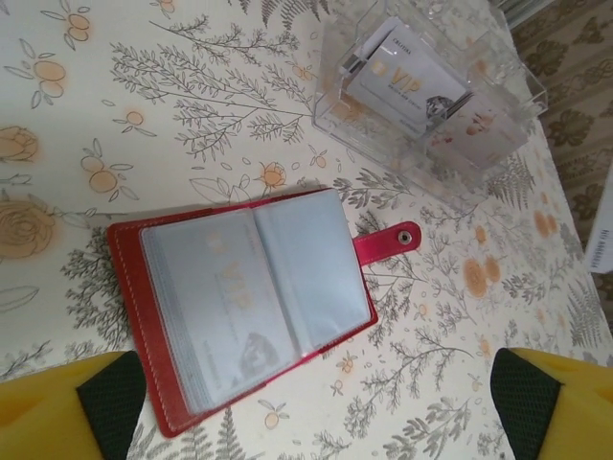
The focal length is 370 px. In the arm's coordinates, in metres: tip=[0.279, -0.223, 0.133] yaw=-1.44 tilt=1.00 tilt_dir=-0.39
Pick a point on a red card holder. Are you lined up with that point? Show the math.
Red card holder: at (400, 239)
Spot straight below the gripper: (173, 371)
Gap right in the picture ≈ 0.145 m
Gap up in the picture ≈ 0.088 m
Picture right, in the arm's axes = (cos(yaw), sin(yaw)) = (cos(-1.44), sin(-1.44)) = (0.130, -0.991)
Picture up, in the arm's axes = (-sin(yaw), cos(yaw)) = (0.991, 0.130)
Move = gap right × picture right + gap up × picture up = 0.145 × (0.130, -0.991) + 0.088 × (0.991, 0.130) = (0.106, -0.132) m
Target = tip + move = (0.279, -0.223) + (0.106, -0.132) = (0.385, -0.355) m
Distance to move = √(0.106² + (-0.132)²) = 0.169 m
Lined up (within 0.02 m)? 0.169 ≥ 0.02, so no
